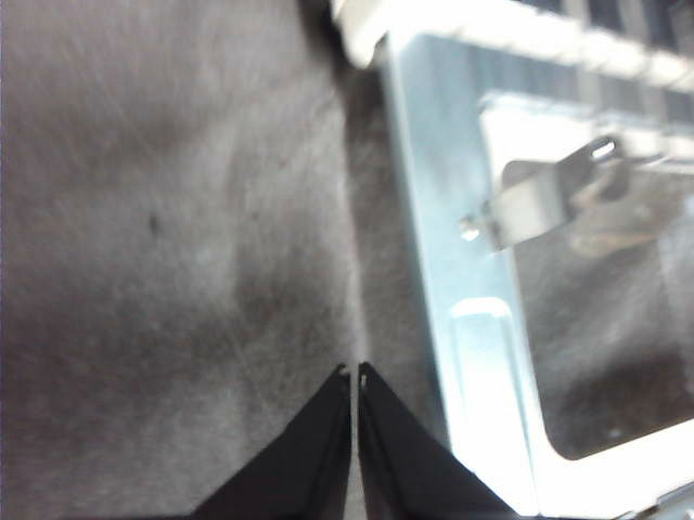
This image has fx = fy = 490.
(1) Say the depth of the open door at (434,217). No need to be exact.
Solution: 0.13 m
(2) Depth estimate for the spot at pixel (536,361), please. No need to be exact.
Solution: 0.19 m
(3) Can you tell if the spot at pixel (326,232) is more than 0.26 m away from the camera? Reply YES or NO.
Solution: NO
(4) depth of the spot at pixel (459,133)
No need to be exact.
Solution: 0.14 m
